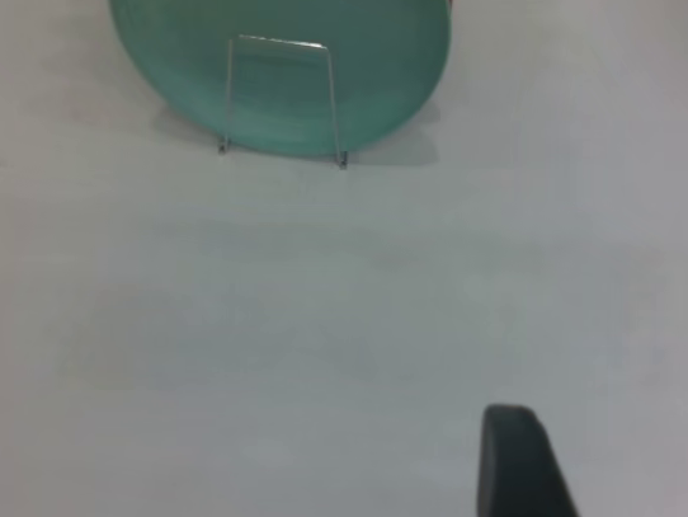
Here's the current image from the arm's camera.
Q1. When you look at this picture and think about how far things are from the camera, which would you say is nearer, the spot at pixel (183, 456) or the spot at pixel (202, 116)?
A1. The spot at pixel (183, 456).

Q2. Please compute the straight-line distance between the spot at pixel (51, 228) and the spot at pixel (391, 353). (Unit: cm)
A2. 23.1 cm.

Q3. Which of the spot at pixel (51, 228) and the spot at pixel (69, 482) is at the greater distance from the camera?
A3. The spot at pixel (51, 228).

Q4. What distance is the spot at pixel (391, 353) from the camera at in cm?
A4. 46.4 cm.

